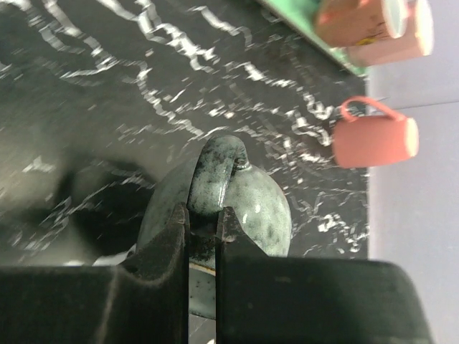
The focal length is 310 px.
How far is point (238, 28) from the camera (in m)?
0.335
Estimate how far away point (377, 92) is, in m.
0.621
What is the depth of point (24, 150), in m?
0.189
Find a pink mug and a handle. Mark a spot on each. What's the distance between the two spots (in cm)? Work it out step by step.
Pink mug: pixel (374, 139), depth ≈ 45.1 cm
Handle: pixel (395, 115), depth ≈ 43.9 cm
Difference across the image ≈ 4.1 cm
Depth difference = 45.1 − 43.9 = 1.2 cm
Straight-line distance = √(difference across the image² + depth difference²) = √(4.1² + 1.2²) = 4.3 cm
